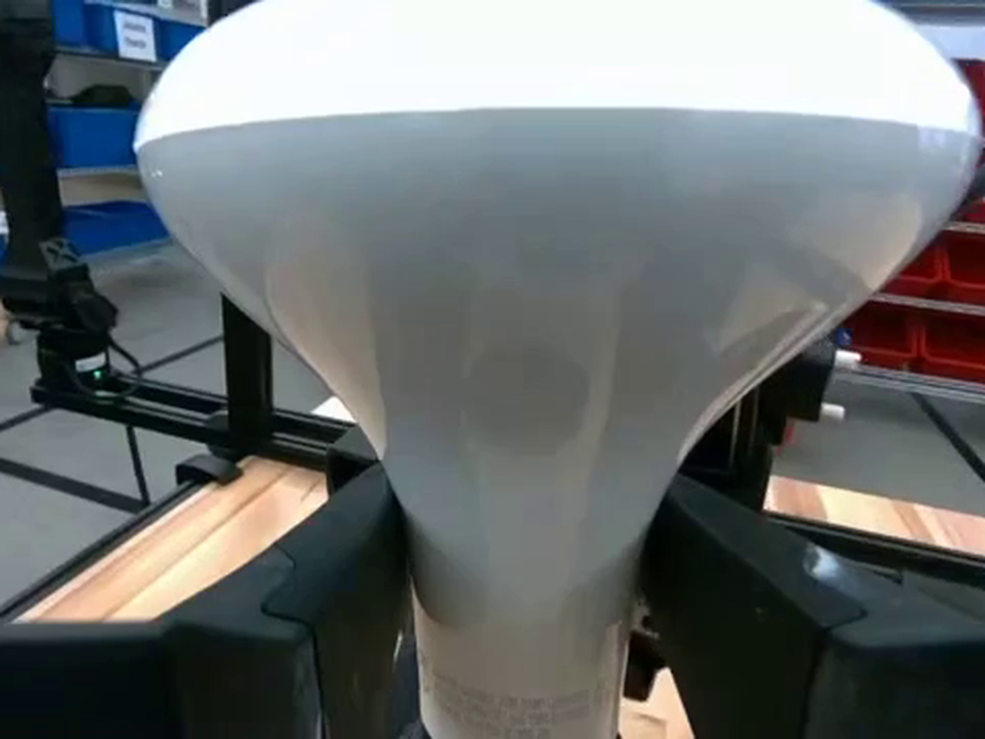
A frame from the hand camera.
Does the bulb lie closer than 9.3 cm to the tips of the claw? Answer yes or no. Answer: yes
